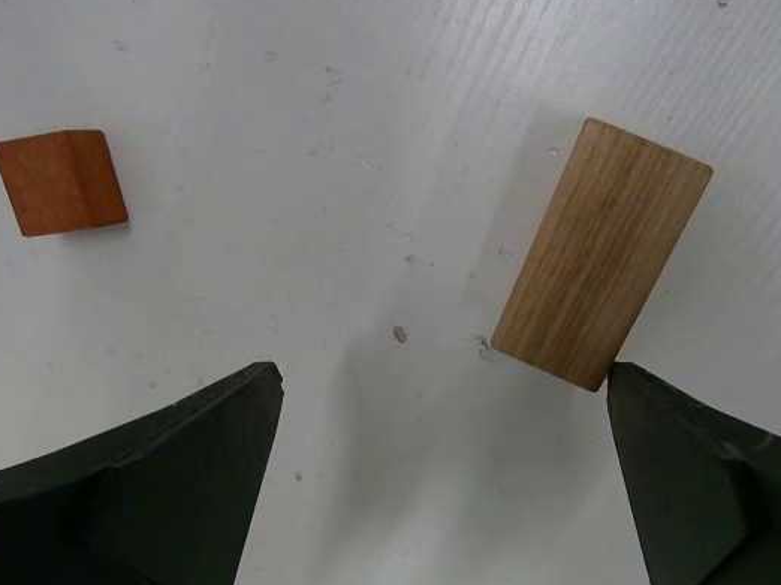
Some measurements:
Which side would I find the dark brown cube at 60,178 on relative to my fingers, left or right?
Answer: The dark brown cube at 60,178 is positioned to the gripper's left.
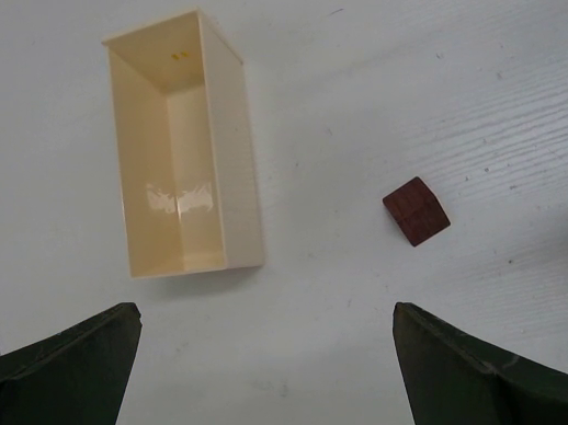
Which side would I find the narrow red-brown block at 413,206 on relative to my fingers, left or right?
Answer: The narrow red-brown block at 413,206 is positioned to the gripper's right.
